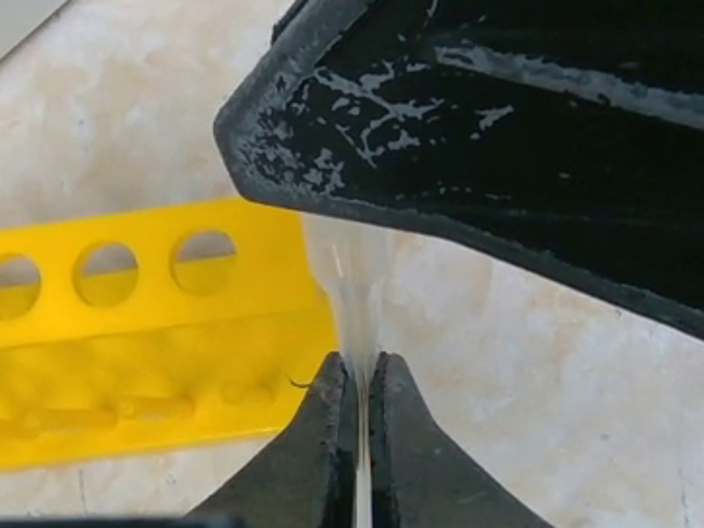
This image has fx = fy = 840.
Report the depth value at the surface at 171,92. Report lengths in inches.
The surface at 171,92 sits about 14.8 inches away.

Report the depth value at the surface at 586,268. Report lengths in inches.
The surface at 586,268 sits about 3.4 inches away.

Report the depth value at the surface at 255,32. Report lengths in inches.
The surface at 255,32 sits about 14.8 inches away.

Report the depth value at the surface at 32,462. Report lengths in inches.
The surface at 32,462 sits about 13.4 inches away.

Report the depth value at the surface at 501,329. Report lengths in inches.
The surface at 501,329 sits about 13.5 inches away.

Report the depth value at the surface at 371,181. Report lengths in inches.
The surface at 371,181 sits about 3.7 inches away.

